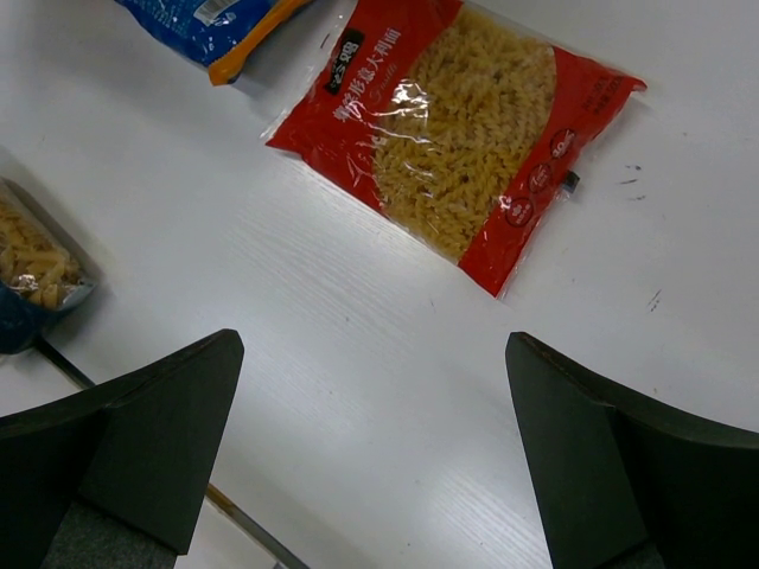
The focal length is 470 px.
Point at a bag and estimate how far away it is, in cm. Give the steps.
Location: (452, 119)
Endpoints: (342, 37), (560, 183)
Apparent span = sqrt((560 - 342)^2 + (183 - 37)^2) = 262 px
True span ≈ 19.6 cm
Depth = focal length * true span / apparent span = 470 * 19.6 / 262 = 35.2 cm
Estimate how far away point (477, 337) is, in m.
0.361
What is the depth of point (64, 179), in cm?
46.2
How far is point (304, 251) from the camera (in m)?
0.397
